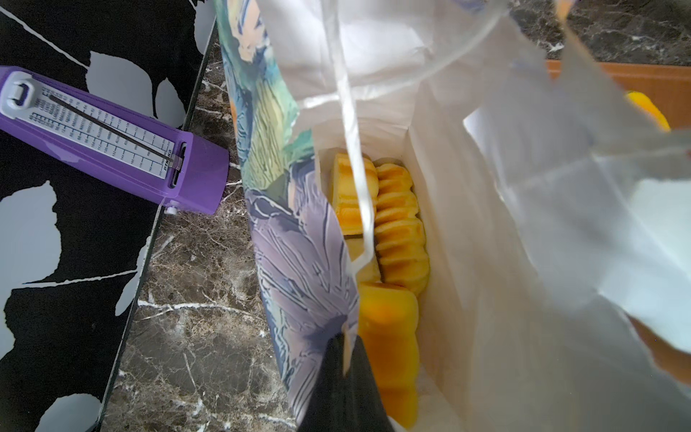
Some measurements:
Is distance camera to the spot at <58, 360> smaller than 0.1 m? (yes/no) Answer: No
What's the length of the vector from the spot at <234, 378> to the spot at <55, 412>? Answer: Around 0.239 m.
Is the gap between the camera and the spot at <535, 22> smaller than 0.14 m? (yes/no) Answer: No
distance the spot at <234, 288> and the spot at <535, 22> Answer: Around 0.547 m, point to point.
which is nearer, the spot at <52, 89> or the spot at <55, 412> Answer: The spot at <52, 89>.
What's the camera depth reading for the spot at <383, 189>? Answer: 0.242 m, roughly.
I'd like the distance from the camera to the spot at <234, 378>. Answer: The camera is 0.304 m from the spot at <234, 378>.
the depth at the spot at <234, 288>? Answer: Roughly 0.324 m.
